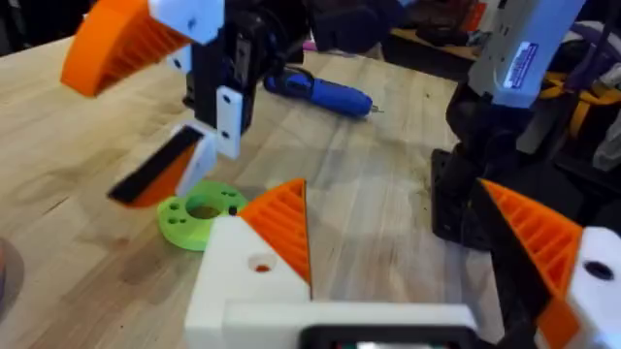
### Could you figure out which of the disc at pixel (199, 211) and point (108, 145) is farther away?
Point (108, 145) is further.

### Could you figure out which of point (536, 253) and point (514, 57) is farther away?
Point (514, 57) is further.

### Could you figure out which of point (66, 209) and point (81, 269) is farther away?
Point (66, 209) is further.

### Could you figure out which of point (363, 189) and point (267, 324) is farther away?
Point (363, 189) is further.

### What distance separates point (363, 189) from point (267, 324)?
approx 39.3 cm

